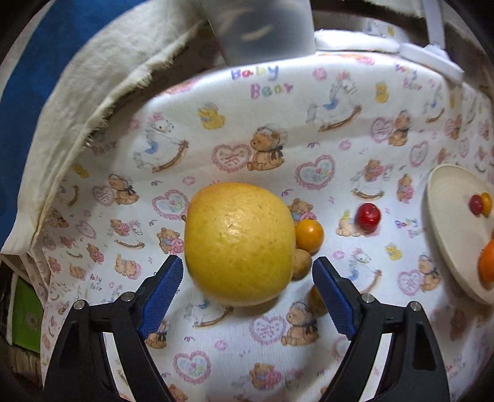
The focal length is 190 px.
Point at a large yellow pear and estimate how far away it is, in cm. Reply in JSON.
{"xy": [239, 243], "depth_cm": 9.4}
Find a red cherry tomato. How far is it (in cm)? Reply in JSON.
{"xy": [367, 216], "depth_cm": 14.9}
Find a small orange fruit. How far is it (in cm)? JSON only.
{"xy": [309, 235], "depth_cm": 14.9}
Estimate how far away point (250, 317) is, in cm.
13.6
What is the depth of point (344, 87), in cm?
10.0
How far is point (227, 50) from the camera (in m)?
0.10
